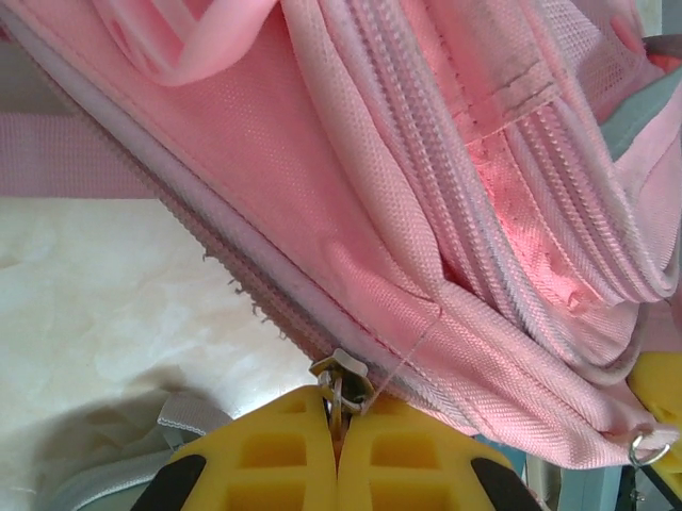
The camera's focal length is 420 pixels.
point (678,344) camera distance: 14.5 cm.
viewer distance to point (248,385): 20.4 cm.
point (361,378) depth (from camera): 8.5 cm.
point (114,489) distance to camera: 14.3 cm.
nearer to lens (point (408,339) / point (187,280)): Point (408,339).
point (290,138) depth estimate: 8.7 cm.
